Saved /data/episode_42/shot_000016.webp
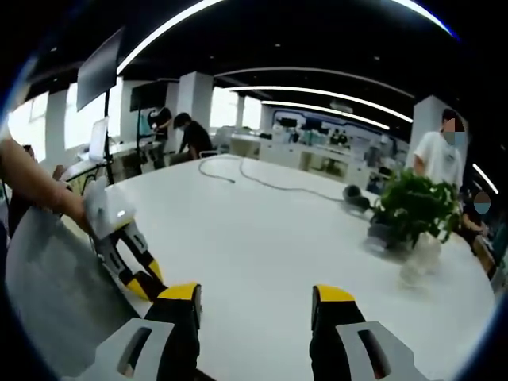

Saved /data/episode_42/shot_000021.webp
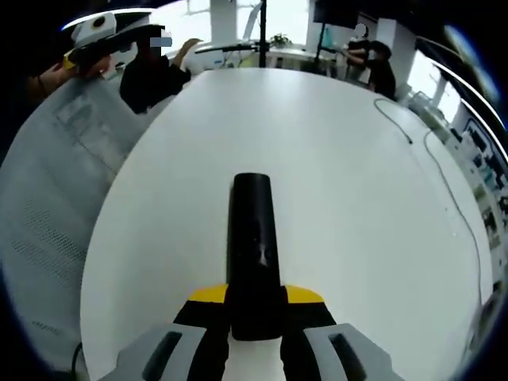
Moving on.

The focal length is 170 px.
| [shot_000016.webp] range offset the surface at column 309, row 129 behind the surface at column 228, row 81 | 38.6 inches |
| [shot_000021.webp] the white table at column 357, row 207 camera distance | 6.6 inches |
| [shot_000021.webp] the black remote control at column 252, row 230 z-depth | 5.1 inches |
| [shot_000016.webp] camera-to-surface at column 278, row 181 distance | 33.9 inches |
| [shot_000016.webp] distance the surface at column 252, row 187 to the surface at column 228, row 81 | 193.5 inches |
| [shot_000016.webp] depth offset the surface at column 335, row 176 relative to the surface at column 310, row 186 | 130.6 inches |
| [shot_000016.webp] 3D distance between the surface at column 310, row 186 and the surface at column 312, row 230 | 16.7 inches |
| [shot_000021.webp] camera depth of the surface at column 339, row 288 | 4.8 inches |
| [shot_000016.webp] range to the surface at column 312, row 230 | 19.0 inches |
